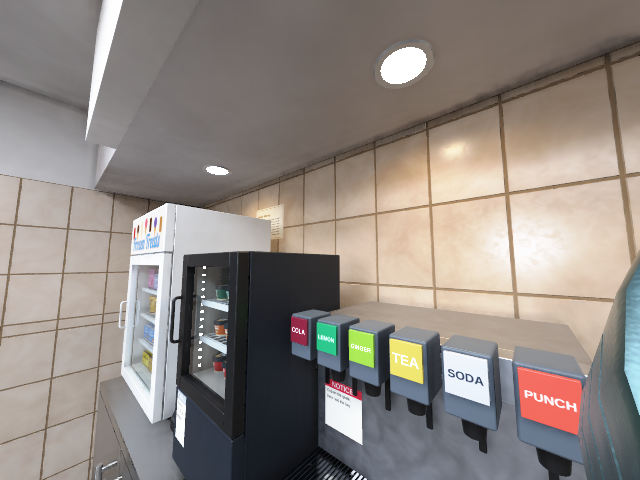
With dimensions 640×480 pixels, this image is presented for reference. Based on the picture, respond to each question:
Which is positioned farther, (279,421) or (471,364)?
(279,421)

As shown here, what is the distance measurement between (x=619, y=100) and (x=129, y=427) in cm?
190.1

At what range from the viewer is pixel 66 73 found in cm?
144.7

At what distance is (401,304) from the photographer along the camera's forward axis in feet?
3.099

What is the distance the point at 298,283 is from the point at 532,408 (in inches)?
21.21

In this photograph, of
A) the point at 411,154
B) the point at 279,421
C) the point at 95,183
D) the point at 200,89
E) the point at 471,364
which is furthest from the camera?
the point at 95,183

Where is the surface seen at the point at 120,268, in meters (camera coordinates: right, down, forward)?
(-1.600, 0.229, 1.876)

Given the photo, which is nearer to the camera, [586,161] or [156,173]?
[586,161]

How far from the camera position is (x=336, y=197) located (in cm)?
120.9

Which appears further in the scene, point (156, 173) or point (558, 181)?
point (156, 173)

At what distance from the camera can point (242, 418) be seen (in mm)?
550

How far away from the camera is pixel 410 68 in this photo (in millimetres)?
680

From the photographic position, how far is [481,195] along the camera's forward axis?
0.793 metres

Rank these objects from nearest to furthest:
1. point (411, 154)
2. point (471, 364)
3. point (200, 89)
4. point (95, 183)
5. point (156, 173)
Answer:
point (471, 364) → point (200, 89) → point (411, 154) → point (156, 173) → point (95, 183)

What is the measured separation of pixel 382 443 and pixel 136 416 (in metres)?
1.034

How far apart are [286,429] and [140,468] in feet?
1.688

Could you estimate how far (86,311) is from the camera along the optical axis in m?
1.717

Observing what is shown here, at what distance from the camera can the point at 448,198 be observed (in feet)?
2.820

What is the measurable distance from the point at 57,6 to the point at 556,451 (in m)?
2.146

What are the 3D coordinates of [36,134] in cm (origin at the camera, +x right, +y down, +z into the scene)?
(-193.3, -71.9, 159.4)

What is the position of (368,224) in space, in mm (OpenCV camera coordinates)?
(223, -71, 1073)

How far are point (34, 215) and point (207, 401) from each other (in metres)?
1.962

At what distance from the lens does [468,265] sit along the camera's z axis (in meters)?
0.802
